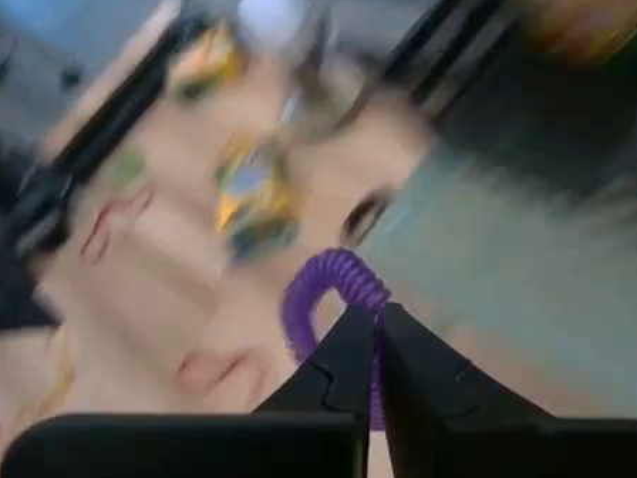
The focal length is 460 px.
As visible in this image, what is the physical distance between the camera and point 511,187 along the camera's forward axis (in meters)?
0.215

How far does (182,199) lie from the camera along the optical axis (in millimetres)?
548

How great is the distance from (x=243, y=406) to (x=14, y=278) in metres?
0.207

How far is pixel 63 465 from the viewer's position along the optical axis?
0.114 ft

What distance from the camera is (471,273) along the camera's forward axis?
20.6 cm

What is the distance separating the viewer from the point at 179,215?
537 millimetres

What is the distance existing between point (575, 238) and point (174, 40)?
2.234 ft

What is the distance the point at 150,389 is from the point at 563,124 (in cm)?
40.8

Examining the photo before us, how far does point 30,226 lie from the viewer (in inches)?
15.62

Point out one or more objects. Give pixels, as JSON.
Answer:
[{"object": "purple coiled rubber band", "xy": [329, 296]}]

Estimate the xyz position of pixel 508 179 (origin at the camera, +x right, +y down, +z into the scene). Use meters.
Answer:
(0.092, -0.028, 0.218)

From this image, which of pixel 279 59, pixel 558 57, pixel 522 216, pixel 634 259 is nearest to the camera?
pixel 634 259

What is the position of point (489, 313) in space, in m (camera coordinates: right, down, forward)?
(0.074, 0.032, 0.194)

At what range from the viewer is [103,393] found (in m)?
0.462

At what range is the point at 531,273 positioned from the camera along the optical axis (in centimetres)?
19.5

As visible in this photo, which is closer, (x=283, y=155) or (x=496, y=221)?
(x=496, y=221)

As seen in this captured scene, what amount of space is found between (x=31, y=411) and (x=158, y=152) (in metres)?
0.332

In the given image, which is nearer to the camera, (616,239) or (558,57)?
(616,239)
